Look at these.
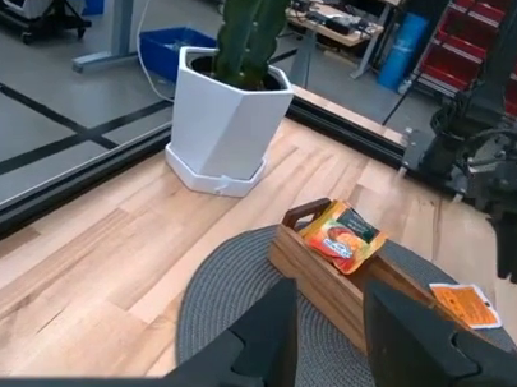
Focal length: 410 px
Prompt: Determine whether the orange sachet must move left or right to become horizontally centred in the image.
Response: left

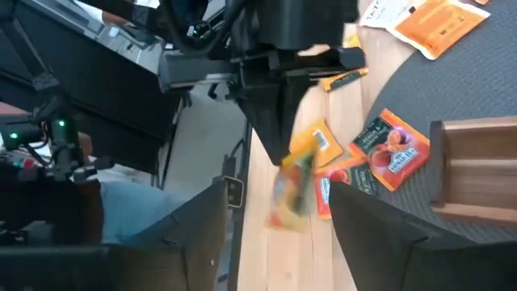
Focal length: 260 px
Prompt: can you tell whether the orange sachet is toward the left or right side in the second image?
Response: right

